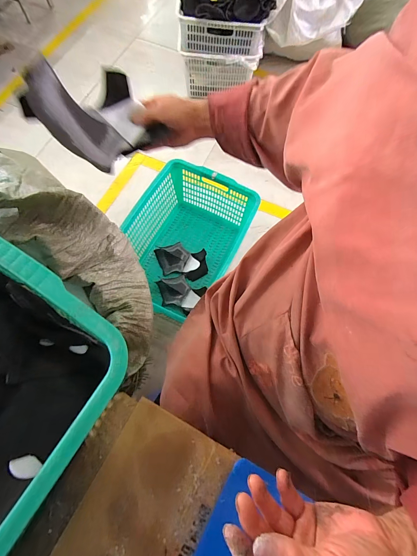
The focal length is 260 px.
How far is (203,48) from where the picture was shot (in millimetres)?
1207

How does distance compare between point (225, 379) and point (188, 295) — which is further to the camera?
point (188, 295)

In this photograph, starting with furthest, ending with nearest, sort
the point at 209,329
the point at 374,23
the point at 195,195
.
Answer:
the point at 374,23 → the point at 195,195 → the point at 209,329

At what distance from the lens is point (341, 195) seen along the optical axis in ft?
0.69

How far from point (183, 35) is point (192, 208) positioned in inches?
29.89

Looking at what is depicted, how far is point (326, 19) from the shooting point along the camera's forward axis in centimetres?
122.0

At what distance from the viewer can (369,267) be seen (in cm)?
19.8

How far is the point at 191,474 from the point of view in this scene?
35.1 cm

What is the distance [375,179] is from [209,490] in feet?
1.30

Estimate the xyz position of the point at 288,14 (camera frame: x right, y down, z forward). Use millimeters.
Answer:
(355, -1177, 1185)

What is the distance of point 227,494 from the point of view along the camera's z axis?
0.34 meters

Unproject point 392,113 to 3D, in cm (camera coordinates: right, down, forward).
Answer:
(12.1, -10.9, 17.6)

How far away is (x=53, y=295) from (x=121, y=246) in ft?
1.03

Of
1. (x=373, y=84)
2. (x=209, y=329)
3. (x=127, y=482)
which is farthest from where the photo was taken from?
(x=209, y=329)

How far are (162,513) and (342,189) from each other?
0.43 meters

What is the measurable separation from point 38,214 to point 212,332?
40.2 centimetres

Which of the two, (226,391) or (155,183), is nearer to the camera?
(226,391)

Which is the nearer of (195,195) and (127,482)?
(127,482)

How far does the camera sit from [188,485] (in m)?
0.35

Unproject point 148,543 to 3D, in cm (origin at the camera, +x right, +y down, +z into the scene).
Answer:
(-7.5, 33.1, 32.8)

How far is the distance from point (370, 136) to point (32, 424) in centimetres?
50.1

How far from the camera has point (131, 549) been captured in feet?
1.06

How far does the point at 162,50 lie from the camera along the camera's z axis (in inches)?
60.50
